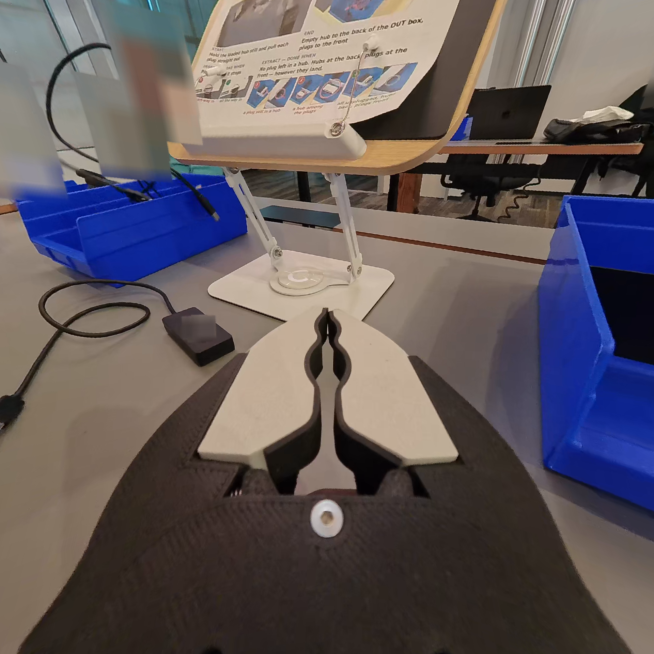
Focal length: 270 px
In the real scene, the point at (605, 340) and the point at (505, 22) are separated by 463.9 cm, point to point.
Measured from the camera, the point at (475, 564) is 4.5 cm away.
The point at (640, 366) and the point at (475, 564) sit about 30.4 cm from each other.
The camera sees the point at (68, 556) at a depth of 15.0 cm.
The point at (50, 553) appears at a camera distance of 15.2 cm.
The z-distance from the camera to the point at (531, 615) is 4.0 cm.
